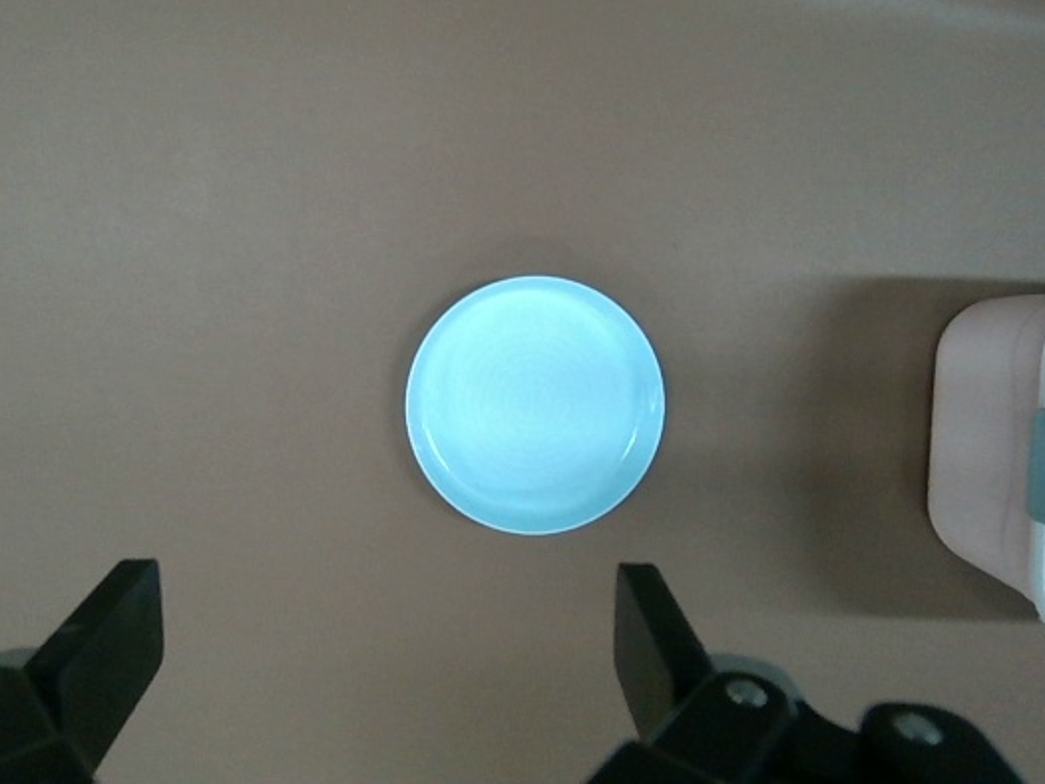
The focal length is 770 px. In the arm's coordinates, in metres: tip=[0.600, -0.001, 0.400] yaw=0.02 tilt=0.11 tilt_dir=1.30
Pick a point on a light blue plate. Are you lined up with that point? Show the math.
Light blue plate: at (534, 381)
Spot straight below the gripper: (407, 409)
Error right in the image ≈ 0.093 m
Error up in the image ≈ 0.017 m
Image right, in the arm's axes = (cos(yaw), sin(yaw)) = (cos(0.02), sin(0.02)) = (1.000, 0.020)
Image up, in the arm's axes = (-sin(yaw), cos(yaw)) = (-0.020, 1.000)
Move = error right * image right + error up * image up = 0.093 * (1.000, 0.020) + 0.017 * (-0.020, 1.000) = (0.093, 0.019) m
New position = tip + move = (0.600, -0.001) + (0.093, 0.019) = (0.693, 0.018) m
Length of the move = sqrt(0.093^2 + 0.019^2) = 0.095 m
Lined up (within 0.02 m)? 0.095 >= 0.02, so no
